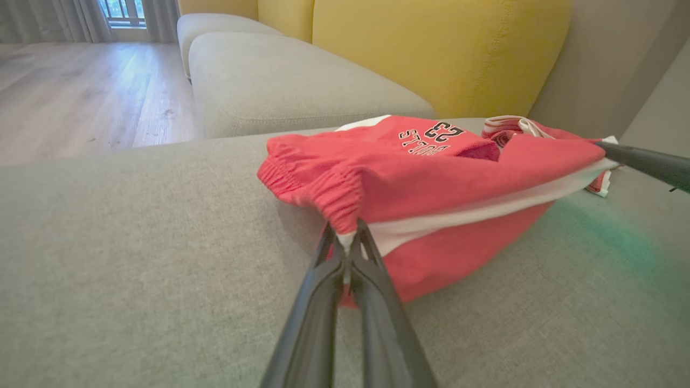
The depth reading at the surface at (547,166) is 7.2 inches.
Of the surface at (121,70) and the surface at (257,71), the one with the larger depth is the surface at (121,70).
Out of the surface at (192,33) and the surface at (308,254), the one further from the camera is the surface at (192,33).
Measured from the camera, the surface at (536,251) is 8.3 inches away.
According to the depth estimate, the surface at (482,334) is 5.9 inches from the camera.
